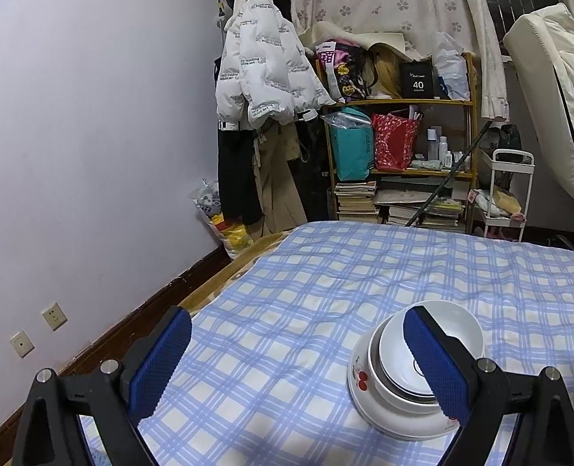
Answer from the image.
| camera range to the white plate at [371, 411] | 233 millimeters |
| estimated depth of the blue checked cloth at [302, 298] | 465 millimeters |
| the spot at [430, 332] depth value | 82 millimeters |
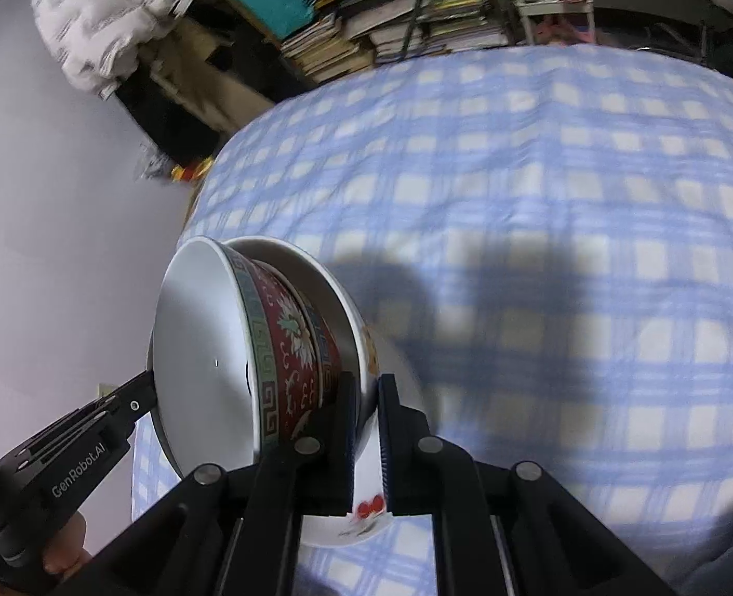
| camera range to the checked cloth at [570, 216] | 194 millimeters |
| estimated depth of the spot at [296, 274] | 140 millimeters |
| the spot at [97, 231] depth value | 842 millimeters |
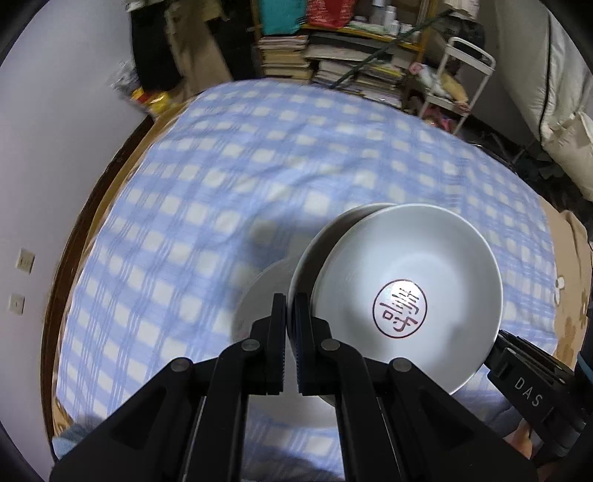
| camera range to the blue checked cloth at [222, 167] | 309 millimeters |
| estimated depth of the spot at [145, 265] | 261 millimeters |
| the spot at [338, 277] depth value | 123 millimeters |
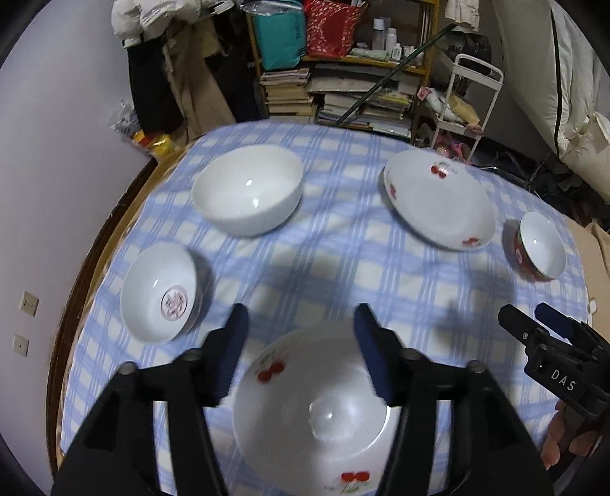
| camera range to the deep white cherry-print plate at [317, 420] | 184 millimeters |
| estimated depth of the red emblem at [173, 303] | 248 millimeters |
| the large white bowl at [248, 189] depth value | 311 millimeters |
